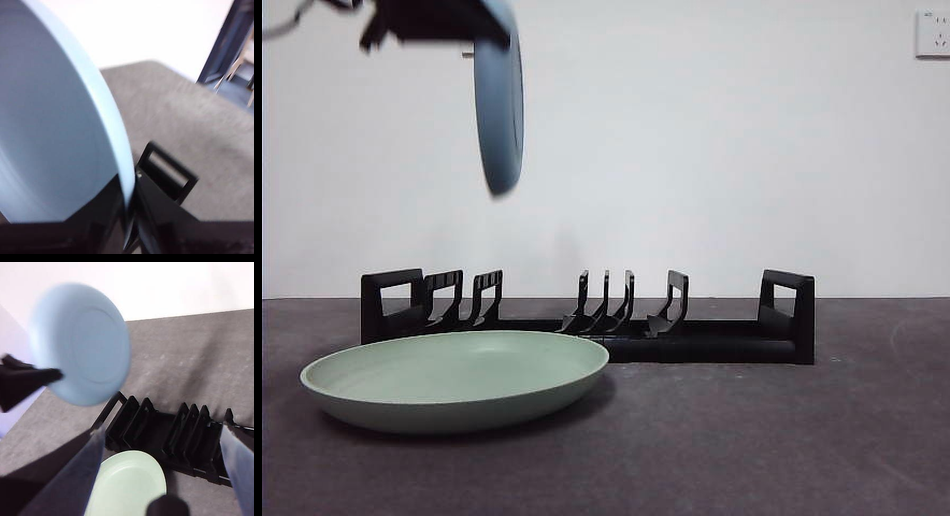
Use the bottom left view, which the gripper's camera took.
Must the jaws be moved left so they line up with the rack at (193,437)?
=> no
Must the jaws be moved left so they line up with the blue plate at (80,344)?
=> yes
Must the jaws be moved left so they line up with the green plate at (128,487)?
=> yes
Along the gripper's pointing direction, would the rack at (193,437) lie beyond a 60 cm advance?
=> no
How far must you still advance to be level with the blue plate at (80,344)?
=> approximately 26.3 cm
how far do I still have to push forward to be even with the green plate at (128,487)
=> approximately 28.3 cm
